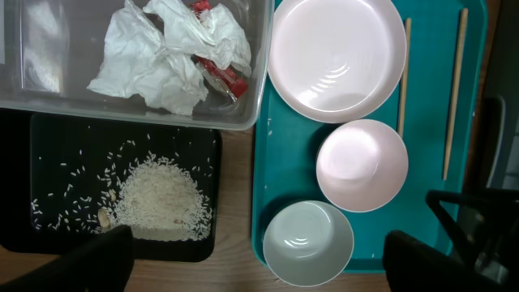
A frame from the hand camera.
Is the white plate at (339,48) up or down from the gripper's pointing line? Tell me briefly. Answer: The gripper should go up.
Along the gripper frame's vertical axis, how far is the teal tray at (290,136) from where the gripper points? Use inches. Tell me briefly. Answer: It's 3.1 in down in the gripper's frame.
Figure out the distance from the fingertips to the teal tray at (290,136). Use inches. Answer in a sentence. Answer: The teal tray at (290,136) sits 11.1 in from the gripper's fingertips.
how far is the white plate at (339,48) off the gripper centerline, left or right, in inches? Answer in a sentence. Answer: The TCP must translate sideways to align with the white plate at (339,48), by 4.2 in to the right.
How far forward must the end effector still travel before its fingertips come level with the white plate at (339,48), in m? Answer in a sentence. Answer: The white plate at (339,48) lies ahead of the gripper tips, along the gripper axis, by 0.304 m.
